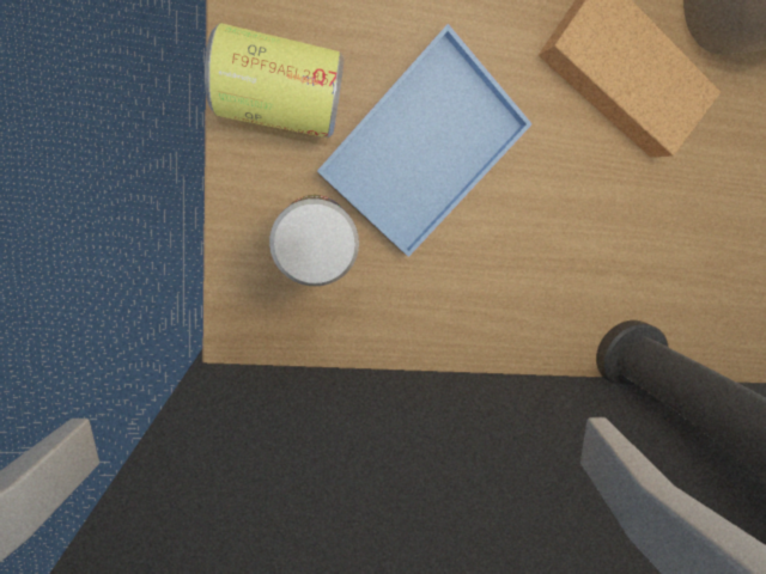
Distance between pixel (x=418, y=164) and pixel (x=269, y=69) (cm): 17 centimeters
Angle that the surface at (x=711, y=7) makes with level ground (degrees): 84°
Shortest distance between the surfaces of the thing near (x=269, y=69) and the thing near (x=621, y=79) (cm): 21 centimeters
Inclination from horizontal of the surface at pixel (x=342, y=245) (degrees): 0°
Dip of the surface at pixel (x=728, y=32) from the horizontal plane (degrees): 85°
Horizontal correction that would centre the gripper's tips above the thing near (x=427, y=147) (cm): 14 centimeters
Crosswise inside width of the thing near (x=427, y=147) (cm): 12 centimeters
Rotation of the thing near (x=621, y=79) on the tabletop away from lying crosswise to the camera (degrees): 34°
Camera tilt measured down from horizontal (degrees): 73°
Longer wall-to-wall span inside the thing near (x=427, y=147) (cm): 18 centimeters
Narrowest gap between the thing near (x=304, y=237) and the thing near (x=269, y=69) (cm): 5 centimeters
